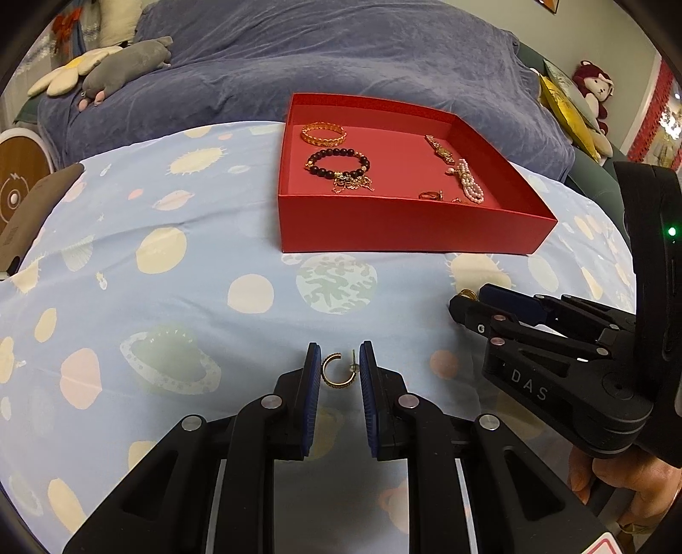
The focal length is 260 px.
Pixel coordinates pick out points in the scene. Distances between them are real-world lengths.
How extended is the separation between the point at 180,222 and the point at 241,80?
25.66 inches

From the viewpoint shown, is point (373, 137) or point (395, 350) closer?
point (395, 350)

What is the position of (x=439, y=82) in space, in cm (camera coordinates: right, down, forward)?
(35.1, -73.9, 69.6)

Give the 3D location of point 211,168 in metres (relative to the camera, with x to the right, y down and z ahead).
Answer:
(-0.136, -0.122, 0.230)

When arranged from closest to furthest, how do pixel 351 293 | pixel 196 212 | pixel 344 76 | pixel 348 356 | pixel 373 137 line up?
1. pixel 348 356
2. pixel 351 293
3. pixel 196 212
4. pixel 373 137
5. pixel 344 76

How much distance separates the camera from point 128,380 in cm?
11.1

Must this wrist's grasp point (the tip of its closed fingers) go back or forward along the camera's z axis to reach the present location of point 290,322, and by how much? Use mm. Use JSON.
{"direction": "forward", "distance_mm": 20}

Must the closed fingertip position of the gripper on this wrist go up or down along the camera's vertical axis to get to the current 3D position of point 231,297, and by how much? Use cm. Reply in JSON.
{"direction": "up", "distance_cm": 2.8}

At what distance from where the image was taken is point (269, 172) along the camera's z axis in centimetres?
23.2

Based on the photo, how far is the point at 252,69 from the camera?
0.55 m

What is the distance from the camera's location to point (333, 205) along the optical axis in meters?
0.15

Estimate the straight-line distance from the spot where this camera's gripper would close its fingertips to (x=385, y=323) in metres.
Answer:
0.04

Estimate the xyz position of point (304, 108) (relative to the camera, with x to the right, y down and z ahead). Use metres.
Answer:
(-0.051, -0.235, 0.287)

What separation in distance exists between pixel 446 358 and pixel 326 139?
0.846 feet

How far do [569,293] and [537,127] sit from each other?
1.01m

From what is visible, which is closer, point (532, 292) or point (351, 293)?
point (351, 293)

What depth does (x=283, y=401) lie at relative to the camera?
7.8 centimetres

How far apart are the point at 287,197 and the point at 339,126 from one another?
223 mm

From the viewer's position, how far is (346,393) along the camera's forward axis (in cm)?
13.2

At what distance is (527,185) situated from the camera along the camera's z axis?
0.687 feet

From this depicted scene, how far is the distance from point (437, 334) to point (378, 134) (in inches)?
11.05

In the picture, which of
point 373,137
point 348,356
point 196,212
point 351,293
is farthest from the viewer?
point 373,137

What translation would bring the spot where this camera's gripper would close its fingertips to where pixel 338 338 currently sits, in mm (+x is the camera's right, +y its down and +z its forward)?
(-2, -5, 19)

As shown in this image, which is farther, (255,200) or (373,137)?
(373,137)

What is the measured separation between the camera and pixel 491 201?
25.9cm

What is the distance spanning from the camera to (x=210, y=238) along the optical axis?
17.8 cm

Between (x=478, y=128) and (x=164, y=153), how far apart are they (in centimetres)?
87.9
